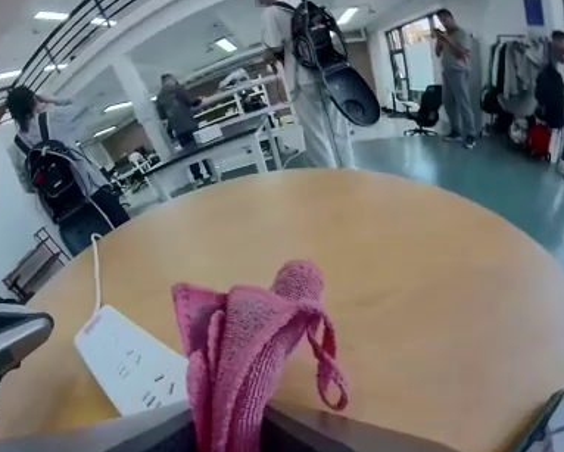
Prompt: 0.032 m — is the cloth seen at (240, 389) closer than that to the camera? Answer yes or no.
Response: No.

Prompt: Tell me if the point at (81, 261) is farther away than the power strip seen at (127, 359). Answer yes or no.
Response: Yes.

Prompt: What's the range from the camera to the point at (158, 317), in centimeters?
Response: 19.9 cm.

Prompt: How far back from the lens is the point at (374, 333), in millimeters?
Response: 146 mm.

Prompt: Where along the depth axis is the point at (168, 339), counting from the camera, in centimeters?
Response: 17.1 cm.

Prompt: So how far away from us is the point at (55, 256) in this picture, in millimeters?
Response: 1671 mm.

